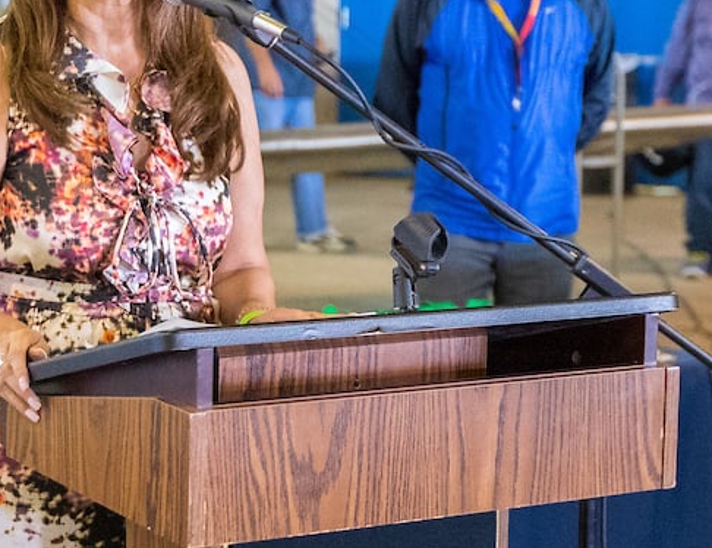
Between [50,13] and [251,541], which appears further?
[50,13]

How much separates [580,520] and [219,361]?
1.55ft

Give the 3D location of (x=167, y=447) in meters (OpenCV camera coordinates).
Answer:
(-0.14, 0.13, 1.39)

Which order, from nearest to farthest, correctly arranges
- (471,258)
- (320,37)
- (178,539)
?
1. (178,539)
2. (471,258)
3. (320,37)

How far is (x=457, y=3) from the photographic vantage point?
3979 millimetres

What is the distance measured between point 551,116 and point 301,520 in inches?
105

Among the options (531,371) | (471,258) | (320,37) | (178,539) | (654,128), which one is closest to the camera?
(178,539)

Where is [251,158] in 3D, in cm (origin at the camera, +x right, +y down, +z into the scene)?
(-11, -12, 198)

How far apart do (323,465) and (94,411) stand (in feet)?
0.71

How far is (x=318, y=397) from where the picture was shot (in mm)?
1416

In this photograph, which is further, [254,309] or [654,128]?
[654,128]

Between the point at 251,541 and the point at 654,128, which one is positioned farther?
the point at 654,128

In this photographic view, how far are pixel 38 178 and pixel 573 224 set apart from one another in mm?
2412

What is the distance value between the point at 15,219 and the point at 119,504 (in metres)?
0.43

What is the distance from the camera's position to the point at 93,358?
1.49m

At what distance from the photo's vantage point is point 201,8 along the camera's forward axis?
1.59 meters

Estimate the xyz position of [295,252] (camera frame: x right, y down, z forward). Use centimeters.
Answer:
(-31, -11, 965)

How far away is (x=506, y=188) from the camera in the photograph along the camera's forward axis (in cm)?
397

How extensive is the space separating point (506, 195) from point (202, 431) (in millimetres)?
2685

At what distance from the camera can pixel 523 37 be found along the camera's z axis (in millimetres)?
3973

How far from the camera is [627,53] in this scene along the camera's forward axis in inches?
484

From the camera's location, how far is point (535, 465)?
153 cm

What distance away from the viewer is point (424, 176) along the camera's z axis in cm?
393
